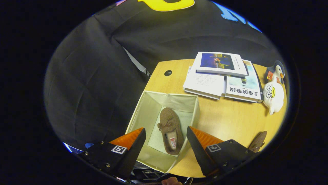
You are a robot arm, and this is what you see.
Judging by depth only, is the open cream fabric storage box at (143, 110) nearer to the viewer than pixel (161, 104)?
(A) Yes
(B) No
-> (A)
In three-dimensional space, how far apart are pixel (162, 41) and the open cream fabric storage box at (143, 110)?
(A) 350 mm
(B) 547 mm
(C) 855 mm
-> (B)
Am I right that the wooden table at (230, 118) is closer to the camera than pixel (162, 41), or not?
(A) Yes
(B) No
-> (A)
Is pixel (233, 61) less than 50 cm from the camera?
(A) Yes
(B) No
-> (A)
